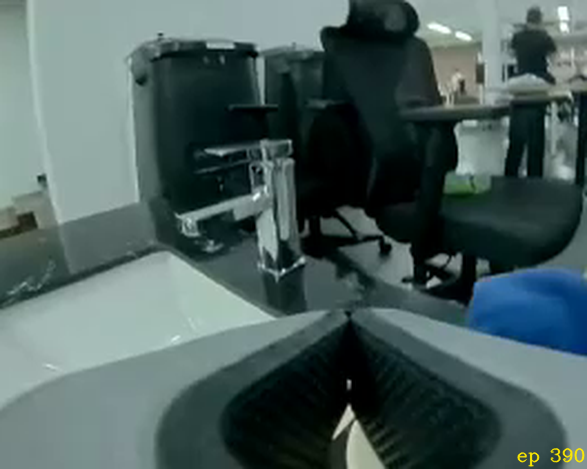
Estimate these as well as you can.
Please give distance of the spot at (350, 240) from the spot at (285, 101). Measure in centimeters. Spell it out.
One hundred four centimetres
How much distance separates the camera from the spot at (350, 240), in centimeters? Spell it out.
One hundred forty-one centimetres
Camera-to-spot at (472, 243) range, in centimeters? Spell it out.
Sixty-nine centimetres
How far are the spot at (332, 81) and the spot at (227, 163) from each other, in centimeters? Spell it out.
Seventy-two centimetres
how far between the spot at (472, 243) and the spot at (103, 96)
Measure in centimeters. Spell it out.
One hundred twenty-five centimetres
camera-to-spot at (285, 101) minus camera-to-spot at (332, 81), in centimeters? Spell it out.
One hundred two centimetres
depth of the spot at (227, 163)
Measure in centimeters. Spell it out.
One hundred fifty centimetres
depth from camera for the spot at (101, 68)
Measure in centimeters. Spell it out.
One hundred three centimetres
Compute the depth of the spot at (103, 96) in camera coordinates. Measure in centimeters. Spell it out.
One hundred seven centimetres
